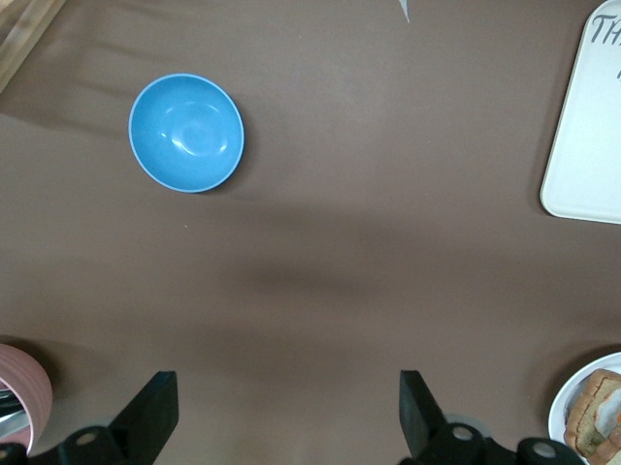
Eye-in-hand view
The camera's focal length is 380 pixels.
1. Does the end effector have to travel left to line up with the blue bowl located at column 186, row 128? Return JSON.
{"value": true}
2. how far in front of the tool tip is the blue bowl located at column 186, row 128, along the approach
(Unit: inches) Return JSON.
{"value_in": 12.8}
